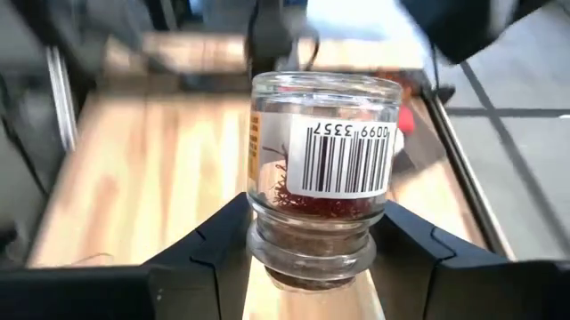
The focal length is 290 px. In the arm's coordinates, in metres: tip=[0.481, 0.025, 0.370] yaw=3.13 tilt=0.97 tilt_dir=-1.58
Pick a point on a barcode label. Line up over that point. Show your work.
Barcode label: at (341, 149)
Going straight down, the gripper lands at: (311, 207)
Gap right in the image: about 0.003 m
Gap up in the image: about -0.007 m (measured parallel to the ground, though from here the point appears above the landing spot)
Image right, in the arm's axes = (cos(yaw), sin(yaw)) = (cos(3.13), sin(3.13)) = (-1.000, 0.012)
Image up, in the arm's axes = (-sin(yaw), cos(yaw)) = (-0.012, -1.000)
Move = gap right * image right + gap up * image up = 0.003 * (-1.000, 0.012) + (-0.007) * (-0.012, -1.000) = (-0.003, 0.007) m
Goal = tip + move = (0.481, 0.025) + (-0.003, 0.007) = (0.478, 0.032) m
Length of the move = sqrt((-0.003)^2 + 0.007^2) = 0.008 m
Already lined up (within 0.02 m)? 0.008 < 0.02, so yes
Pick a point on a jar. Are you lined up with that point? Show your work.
Jar: at (325, 114)
Going straight down, the gripper lands at: (311, 207)
Gap right in the image: about -0.001 m
Gap up in the image: about -0.001 m
Image right, in the arm's axes = (cos(yaw), sin(yaw)) = (cos(3.13), sin(3.13)) = (-1.000, 0.012)
Image up, in the arm's axes = (-sin(yaw), cos(yaw)) = (-0.012, -1.000)
Move = gap right * image right + gap up * image up = -0.001 * (-1.000, 0.012) + (-0.001) * (-0.012, -1.000) = (0.001, 0.001) m
Goal = tip + move = (0.481, 0.025) + (0.001, 0.001) = (0.482, 0.026) m
Length of the move = sqrt(0.001^2 + 0.001^2) = 0.001 m
Lined up (within 0.02 m)? 0.001 < 0.02, so yes
